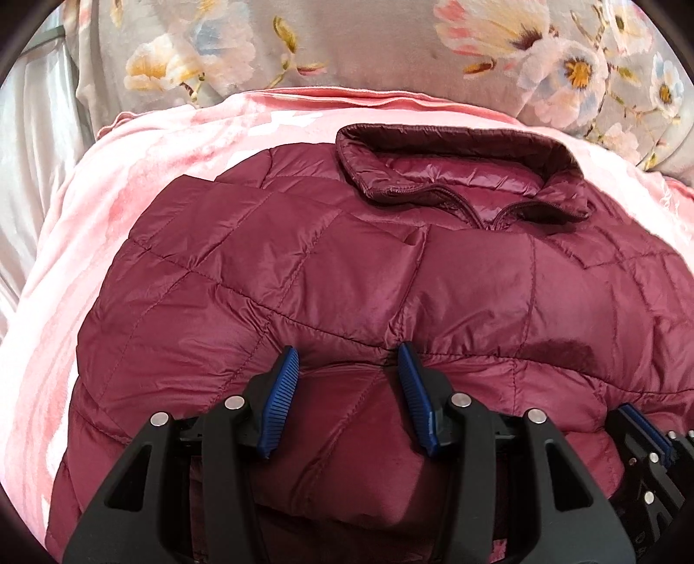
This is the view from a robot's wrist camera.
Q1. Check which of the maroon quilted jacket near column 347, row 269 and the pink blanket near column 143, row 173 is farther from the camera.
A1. pink blanket

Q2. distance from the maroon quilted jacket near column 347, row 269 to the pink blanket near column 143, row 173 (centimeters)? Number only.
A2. 31.0

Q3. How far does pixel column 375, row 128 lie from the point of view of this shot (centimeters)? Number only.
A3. 22.1

